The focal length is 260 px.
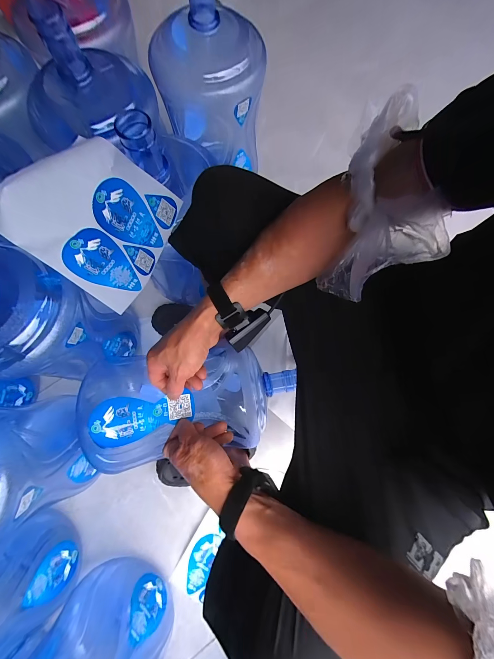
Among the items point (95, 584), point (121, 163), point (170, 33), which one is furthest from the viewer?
point (95, 584)

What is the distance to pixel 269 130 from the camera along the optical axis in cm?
110.5

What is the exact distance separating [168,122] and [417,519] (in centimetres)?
93.0

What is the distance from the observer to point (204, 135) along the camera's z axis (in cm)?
72.9

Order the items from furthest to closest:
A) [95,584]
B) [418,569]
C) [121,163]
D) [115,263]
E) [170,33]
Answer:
[95,584], [170,33], [115,263], [121,163], [418,569]

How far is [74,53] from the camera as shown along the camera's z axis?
480 mm

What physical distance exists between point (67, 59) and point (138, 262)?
392mm

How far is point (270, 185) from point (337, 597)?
47.0cm

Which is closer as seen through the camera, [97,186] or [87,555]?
[97,186]

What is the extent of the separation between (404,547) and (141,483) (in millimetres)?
668

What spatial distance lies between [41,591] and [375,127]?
3.264 ft

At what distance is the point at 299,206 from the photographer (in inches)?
12.14

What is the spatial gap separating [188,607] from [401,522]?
2.434ft

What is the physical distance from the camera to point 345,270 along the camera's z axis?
0.958 feet

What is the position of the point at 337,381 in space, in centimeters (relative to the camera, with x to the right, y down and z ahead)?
(13.5, 7.8, 38.8)

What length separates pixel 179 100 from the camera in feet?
2.023

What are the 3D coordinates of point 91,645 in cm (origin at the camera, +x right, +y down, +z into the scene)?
(-35.1, 71.2, 58.7)

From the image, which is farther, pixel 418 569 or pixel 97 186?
pixel 97 186

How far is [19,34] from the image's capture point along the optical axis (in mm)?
599

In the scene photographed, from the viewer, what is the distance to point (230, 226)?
432 mm

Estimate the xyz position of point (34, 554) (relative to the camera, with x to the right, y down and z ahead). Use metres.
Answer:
(-0.516, 0.548, 0.634)

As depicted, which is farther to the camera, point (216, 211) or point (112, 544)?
point (112, 544)

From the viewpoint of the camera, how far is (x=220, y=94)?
0.598 m
